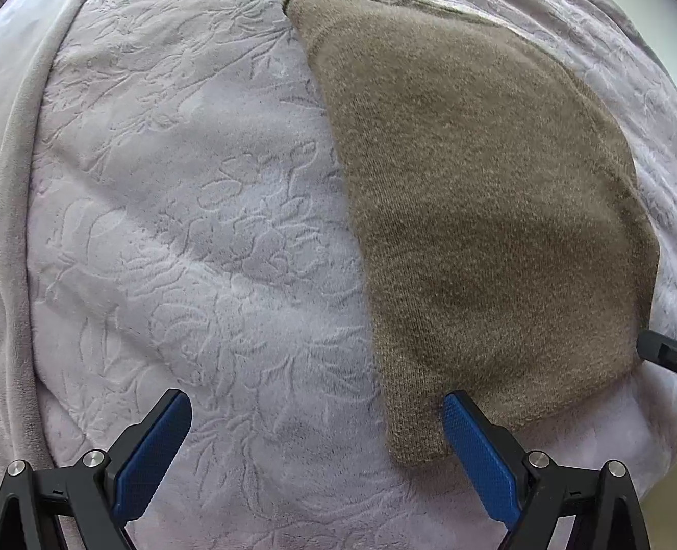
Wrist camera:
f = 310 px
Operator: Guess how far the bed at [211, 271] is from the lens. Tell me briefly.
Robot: Looking through the camera, the bed at [211, 271] is about 146 millimeters away.
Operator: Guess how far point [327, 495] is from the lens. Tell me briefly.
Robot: Looking through the camera, point [327, 495] is about 123 millimeters away.
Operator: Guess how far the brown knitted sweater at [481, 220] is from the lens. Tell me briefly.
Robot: Looking through the camera, the brown knitted sweater at [481, 220] is about 124 millimeters away.
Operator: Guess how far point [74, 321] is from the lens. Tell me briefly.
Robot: Looking through the camera, point [74, 321] is about 135 millimeters away.
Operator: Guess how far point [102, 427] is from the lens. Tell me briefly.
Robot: Looking through the camera, point [102, 427] is about 122 millimeters away.
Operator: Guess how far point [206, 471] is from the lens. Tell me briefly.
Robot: Looking through the camera, point [206, 471] is about 122 millimeters away.
